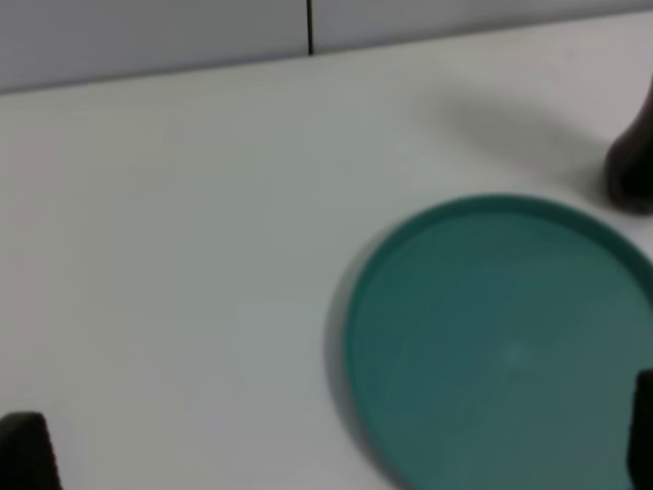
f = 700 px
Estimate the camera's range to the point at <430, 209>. 52.6 centimeters
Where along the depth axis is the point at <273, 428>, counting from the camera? 45.8 centimeters
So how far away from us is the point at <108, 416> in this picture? 46.2 centimeters
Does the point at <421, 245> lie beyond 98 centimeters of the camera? no
